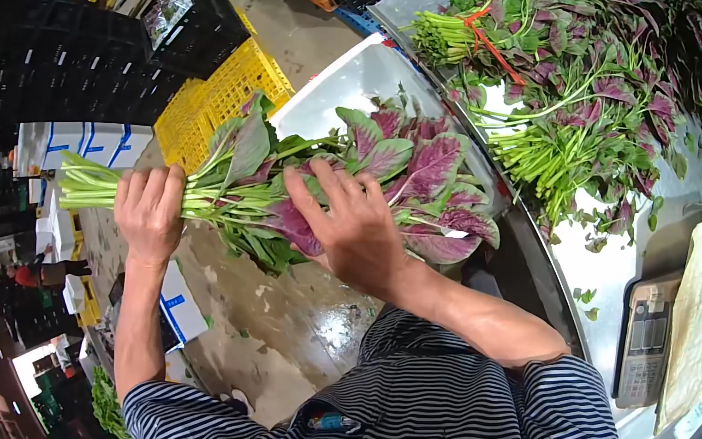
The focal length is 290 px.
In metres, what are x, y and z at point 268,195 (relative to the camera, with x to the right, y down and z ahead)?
(-0.081, -0.024, 0.273)

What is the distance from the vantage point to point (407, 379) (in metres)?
0.269

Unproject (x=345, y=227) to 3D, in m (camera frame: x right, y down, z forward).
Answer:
(-0.005, 0.008, 0.272)

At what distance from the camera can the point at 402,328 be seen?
0.419 m

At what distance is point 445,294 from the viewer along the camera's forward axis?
266 mm

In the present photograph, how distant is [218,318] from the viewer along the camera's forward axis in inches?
67.85

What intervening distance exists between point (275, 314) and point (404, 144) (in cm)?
150.2

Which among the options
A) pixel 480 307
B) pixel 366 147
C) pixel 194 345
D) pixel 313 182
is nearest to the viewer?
pixel 480 307

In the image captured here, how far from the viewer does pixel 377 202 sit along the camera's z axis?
29.6 cm

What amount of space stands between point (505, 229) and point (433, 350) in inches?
37.60

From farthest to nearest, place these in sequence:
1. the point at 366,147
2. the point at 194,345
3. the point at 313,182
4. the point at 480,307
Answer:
1. the point at 194,345
2. the point at 366,147
3. the point at 313,182
4. the point at 480,307

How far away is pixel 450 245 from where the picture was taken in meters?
0.369

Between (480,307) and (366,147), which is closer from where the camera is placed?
(480,307)

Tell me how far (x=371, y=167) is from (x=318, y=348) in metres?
1.464

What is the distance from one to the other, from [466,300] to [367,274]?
10.3 cm

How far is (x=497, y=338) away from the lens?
0.246 meters

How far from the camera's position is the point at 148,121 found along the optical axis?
173.1 cm

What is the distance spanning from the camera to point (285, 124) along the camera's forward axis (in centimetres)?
87.8

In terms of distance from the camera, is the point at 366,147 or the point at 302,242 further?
the point at 366,147

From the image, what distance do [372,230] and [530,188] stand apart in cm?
33.7

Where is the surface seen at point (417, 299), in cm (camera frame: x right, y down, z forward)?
(6.5, 7.7, 26.6)

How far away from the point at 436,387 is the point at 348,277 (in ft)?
0.490
